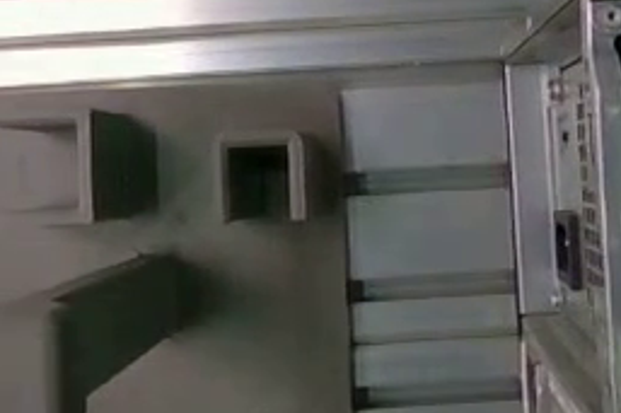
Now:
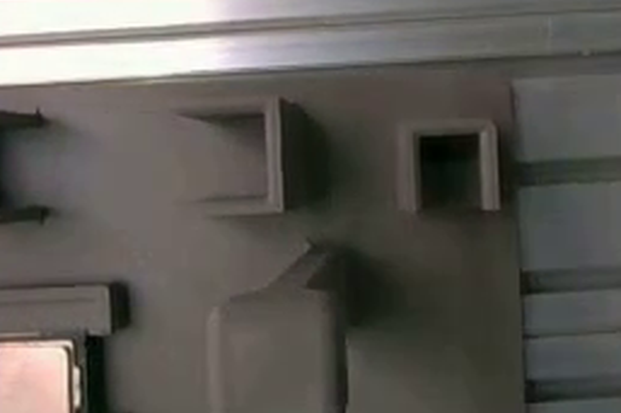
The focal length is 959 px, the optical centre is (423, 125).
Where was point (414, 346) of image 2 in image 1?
[242, 354]
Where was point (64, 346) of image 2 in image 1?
out of view
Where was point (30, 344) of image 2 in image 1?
out of view
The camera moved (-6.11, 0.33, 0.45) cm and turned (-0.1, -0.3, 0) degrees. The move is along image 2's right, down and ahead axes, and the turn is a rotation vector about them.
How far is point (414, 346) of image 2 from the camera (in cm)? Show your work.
In image 1: (242, 354)
Lens distortion: small
Without the rotation = (242, 354) rotated by (0.1, 0.3, 0) degrees = (247, 352)
Shift in x = 247 - 414 = -167 px
Pixels from centre = 247 - 423 = -176 px
Depth = (focal length * move right - pixels from centre * move ahead) / shift = (959 * (-6.11) - (-176) * 0.45) / (-167) = (-5859.49 - (-79.2)) / (-167) = -5780.29 / (-167) = 34.6 cm
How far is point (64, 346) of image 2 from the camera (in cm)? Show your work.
In image 1: out of view, so can't triangulate
Depth ~ 33.0 cm
